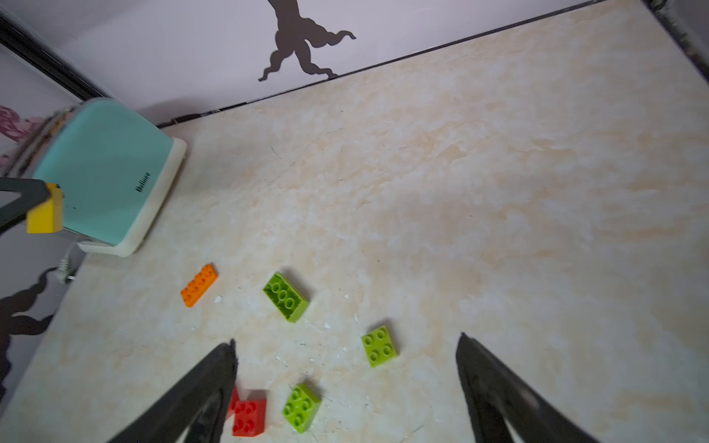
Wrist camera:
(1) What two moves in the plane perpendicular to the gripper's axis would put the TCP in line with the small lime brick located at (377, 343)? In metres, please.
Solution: Move 0.035 m to the right and 0.163 m down.
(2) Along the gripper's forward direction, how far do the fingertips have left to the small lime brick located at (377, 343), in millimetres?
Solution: It's 129 mm.
